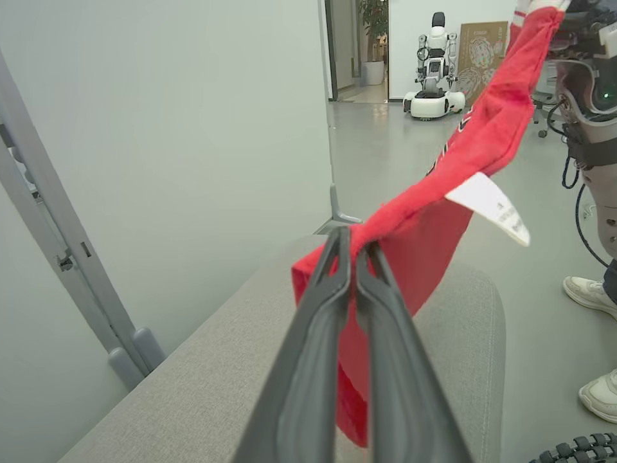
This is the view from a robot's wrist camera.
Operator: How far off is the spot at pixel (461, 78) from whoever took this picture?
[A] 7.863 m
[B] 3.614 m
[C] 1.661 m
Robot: B
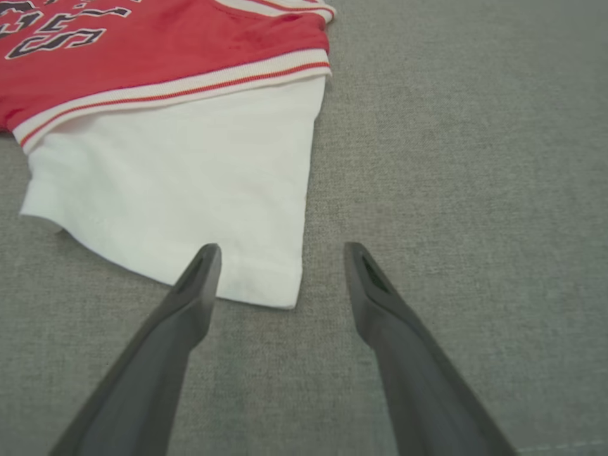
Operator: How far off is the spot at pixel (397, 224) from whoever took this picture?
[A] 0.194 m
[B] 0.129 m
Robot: B
